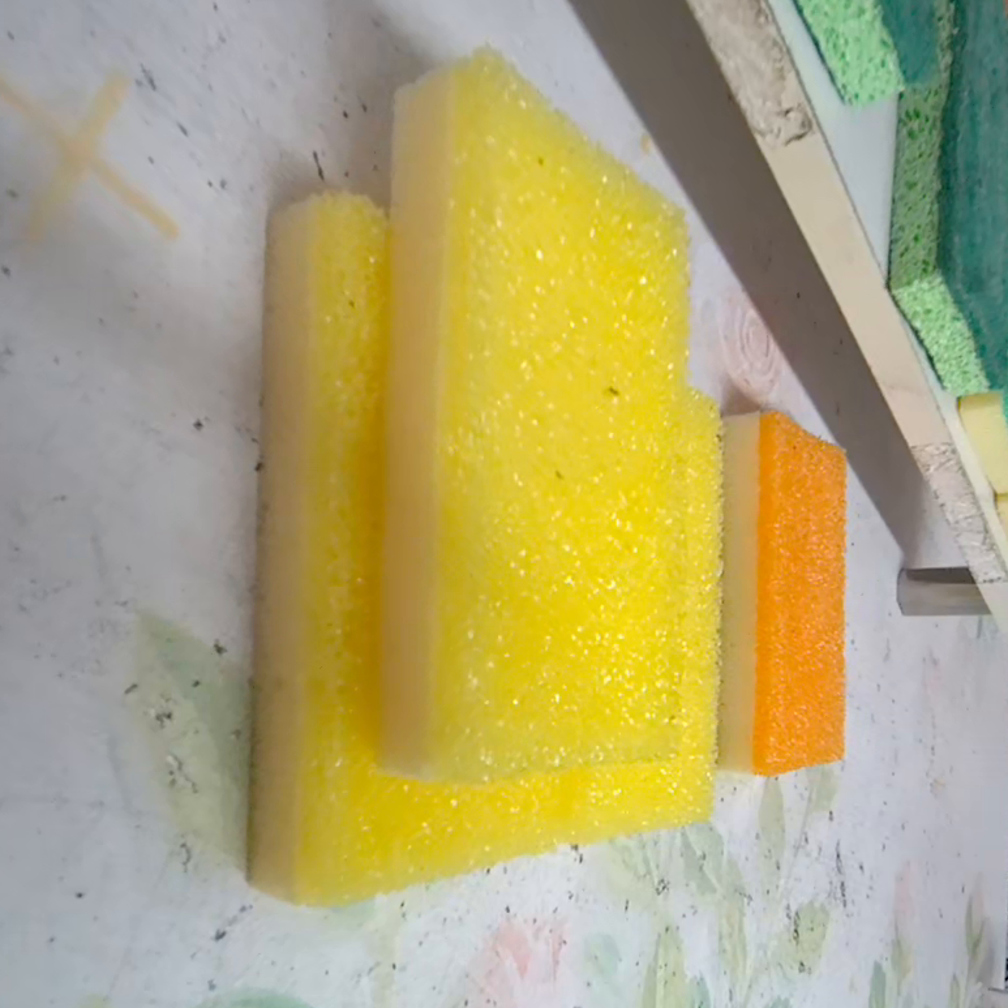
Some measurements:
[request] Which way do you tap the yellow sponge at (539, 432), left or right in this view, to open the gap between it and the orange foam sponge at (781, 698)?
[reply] left
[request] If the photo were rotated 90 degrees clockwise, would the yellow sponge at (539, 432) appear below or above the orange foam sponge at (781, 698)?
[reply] above
